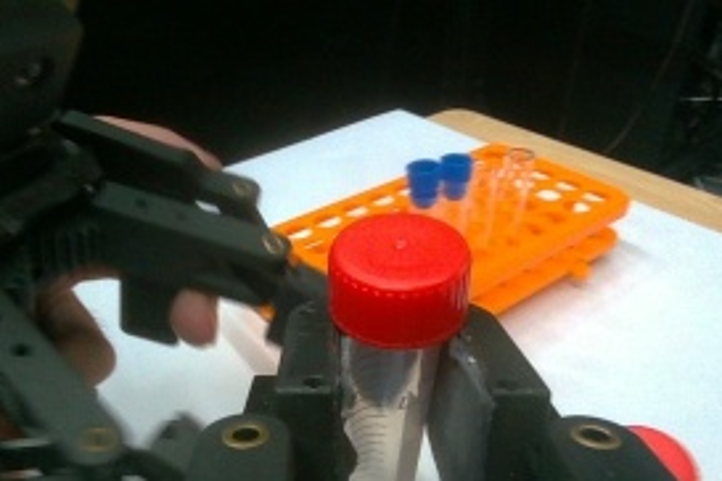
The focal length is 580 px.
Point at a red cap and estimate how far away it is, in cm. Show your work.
Position in the image: (398, 268)
Edge pixels: (329, 281), (469, 281)
Size in the image = 469 − 329 = 140 px
Real size ≈ 1.8 cm
Distance = focal length × real size / size in the image = 580 × 1.8 / 140 = 7.5 cm
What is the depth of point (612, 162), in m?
0.56
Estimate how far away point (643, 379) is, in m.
0.32
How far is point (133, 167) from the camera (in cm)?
14.8
